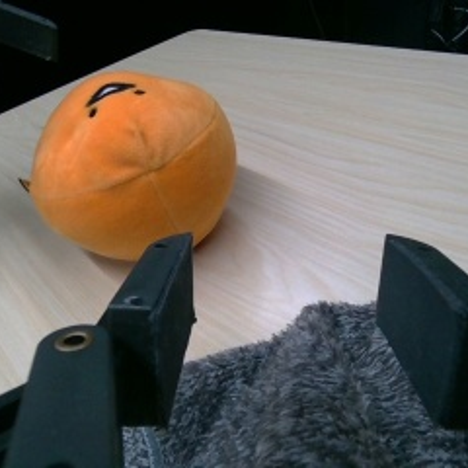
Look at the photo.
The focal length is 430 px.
What's the plush's width?
a: 10.8 cm b: 6.7 cm c: 17.4 cm
a: 10.8 cm
